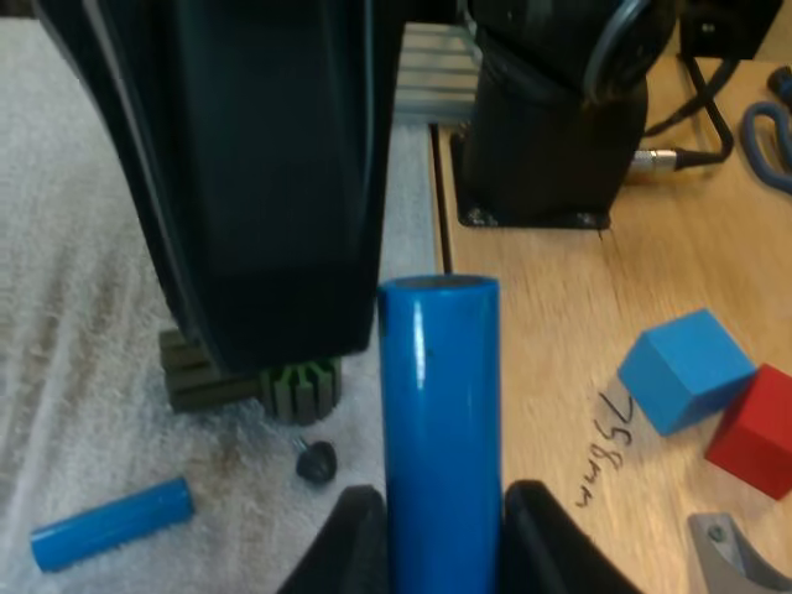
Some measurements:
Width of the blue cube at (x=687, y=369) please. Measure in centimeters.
It's about 5.6 centimeters across.
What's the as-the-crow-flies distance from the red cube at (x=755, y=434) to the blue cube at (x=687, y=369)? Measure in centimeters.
Estimated: 4.2 centimeters.
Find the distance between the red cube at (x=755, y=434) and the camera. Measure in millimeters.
The depth is 353 millimeters.
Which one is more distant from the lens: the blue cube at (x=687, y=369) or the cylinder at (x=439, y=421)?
It would be the blue cube.
